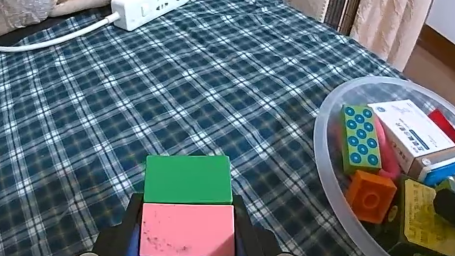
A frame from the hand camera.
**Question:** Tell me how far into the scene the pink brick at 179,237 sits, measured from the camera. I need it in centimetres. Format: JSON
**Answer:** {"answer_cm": 9.5}

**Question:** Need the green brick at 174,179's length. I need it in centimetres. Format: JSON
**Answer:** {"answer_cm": 3.1}

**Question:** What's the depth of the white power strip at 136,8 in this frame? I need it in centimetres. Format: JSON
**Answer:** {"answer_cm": 37.3}

